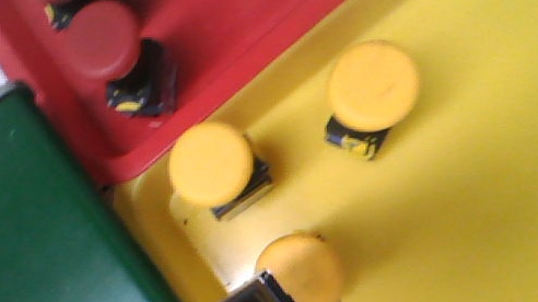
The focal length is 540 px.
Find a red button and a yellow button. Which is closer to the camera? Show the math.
Red button: pixel (103, 34), depth ≈ 25.6 cm
Yellow button: pixel (375, 81), depth ≈ 23.2 cm
Compare the depths: 23.2 < 25.6
Closer: yellow button
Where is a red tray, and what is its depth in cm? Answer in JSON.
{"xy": [224, 28], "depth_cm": 32.5}
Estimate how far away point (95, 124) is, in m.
0.331
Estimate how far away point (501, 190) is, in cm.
28.6
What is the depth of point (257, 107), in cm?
31.0
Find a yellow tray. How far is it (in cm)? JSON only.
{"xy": [441, 225], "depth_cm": 29.1}
